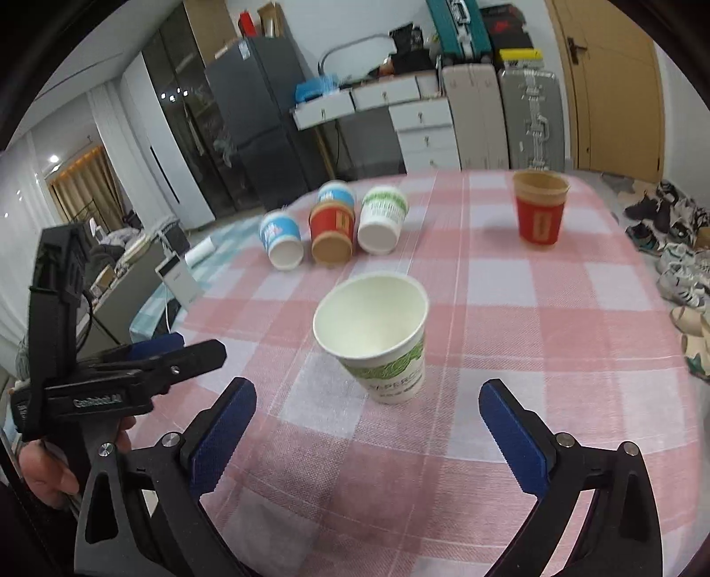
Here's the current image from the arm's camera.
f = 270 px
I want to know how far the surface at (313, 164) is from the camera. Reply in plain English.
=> I'd say 1.83 metres.
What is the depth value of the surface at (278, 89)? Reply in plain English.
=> It's roughly 1.36 metres from the lens.
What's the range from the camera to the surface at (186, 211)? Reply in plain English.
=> The camera is 2.44 metres from the surface at (186, 211).
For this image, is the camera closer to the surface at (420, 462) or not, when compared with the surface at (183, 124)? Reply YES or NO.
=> YES
